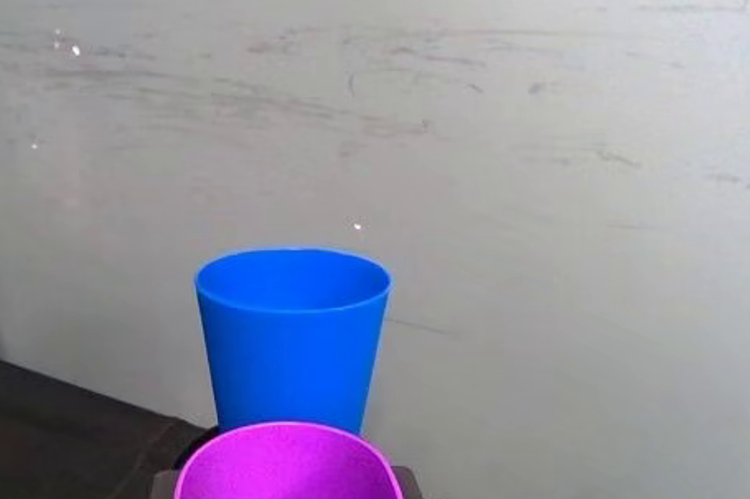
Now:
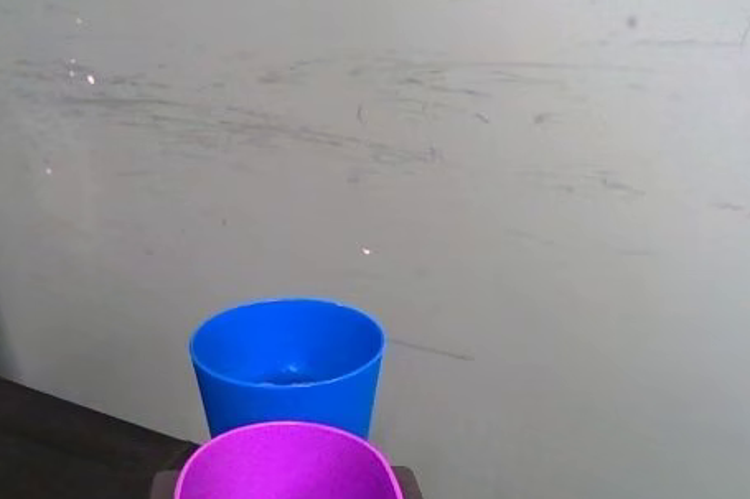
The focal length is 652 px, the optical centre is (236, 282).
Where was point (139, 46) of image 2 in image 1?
[125, 16]
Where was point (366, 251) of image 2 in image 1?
[356, 225]
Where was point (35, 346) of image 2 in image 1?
[22, 326]
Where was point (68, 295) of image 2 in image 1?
[55, 273]
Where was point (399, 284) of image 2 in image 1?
[391, 259]
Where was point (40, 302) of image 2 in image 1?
[27, 280]
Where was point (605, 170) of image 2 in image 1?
[601, 141]
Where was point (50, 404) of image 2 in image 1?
[33, 380]
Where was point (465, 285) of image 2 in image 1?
[457, 261]
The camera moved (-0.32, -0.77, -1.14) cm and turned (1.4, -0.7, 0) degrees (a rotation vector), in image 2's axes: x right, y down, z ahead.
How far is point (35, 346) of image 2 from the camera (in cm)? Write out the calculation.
Same point in image 1: (22, 326)
Lens distortion: small
Corrected for the turn = (22, 326) rotated by (-1.4, 0.7, 0) degrees = (30, 342)
Disparity in x = 30 - 35 = -5 px, too small to triangulate
Depth by eye: about 94.9 cm
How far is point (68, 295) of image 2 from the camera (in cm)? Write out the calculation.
Same point in image 1: (55, 273)
Lens distortion: small
Corrected for the turn = (55, 273) rotated by (-1.4, 0.7, 0) degrees = (64, 289)
Disparity in y = 289 - 295 = -6 px, too small to triangulate
Depth by eye: about 86.3 cm
